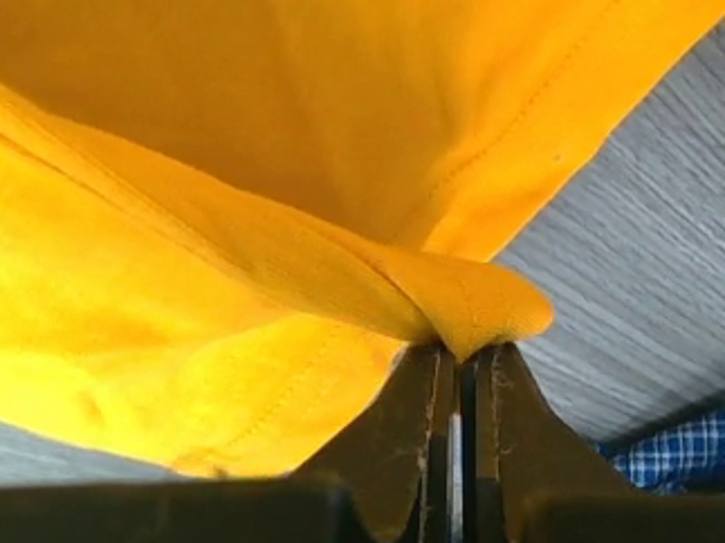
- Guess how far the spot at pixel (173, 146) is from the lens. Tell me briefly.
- Maybe 16.3 cm.
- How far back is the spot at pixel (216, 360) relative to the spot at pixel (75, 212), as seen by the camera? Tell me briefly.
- 3.3 cm, approximately.
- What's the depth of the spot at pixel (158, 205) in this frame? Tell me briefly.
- That's 14.9 cm.
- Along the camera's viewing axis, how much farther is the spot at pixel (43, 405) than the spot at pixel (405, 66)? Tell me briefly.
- That's about 2.8 cm.
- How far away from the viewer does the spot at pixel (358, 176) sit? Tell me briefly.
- It's roughly 17.4 cm from the lens.
